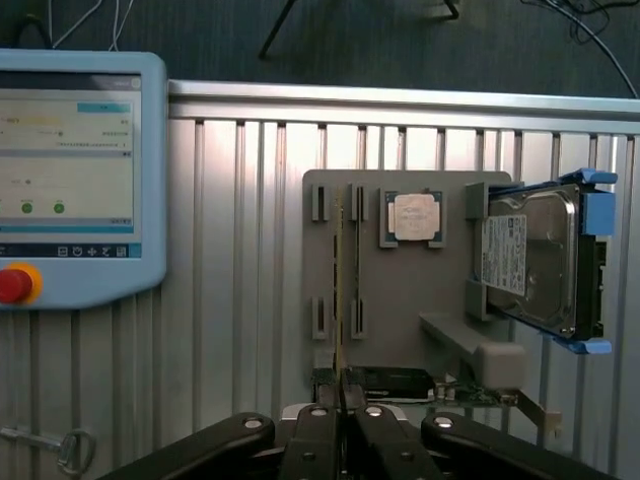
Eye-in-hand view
Quick one: depth of the spot at pixel (275,202)? (in m) Roughly is fine. The spot at pixel (275,202) sits about 0.39 m away.
Quick one: depth of the spot at pixel (405,251)? (in m) Roughly is fine. The spot at pixel (405,251) sits about 0.39 m away.
Quick one: depth of the spot at pixel (235,224)? (in m) Roughly is fine. The spot at pixel (235,224) sits about 0.39 m away.
Quick one: depth of the spot at pixel (227,80)? (in m) Roughly is fine. The spot at pixel (227,80) sits about 1.20 m away.
